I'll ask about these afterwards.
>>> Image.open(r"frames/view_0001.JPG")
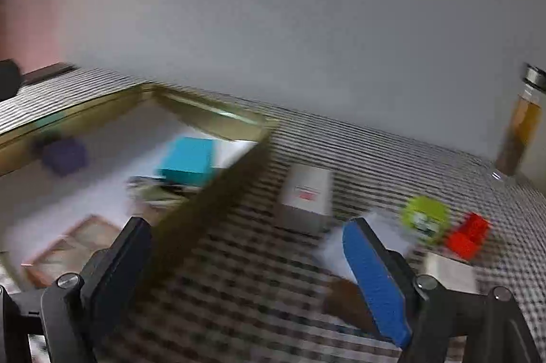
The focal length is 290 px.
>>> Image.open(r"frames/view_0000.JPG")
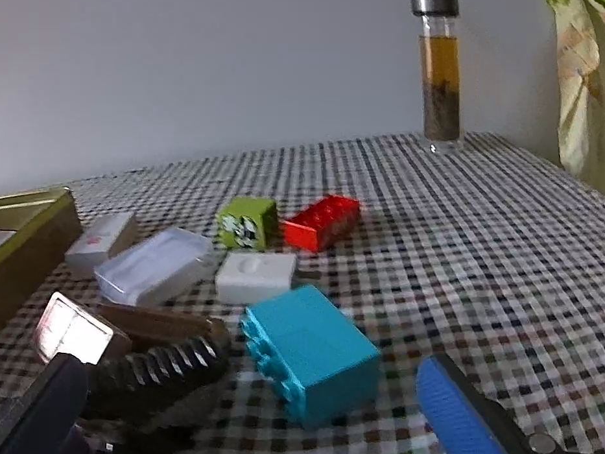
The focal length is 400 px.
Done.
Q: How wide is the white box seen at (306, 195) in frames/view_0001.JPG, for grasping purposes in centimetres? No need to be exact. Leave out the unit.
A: 5
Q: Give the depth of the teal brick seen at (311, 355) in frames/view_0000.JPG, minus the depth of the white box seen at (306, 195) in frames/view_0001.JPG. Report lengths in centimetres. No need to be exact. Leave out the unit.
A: -9
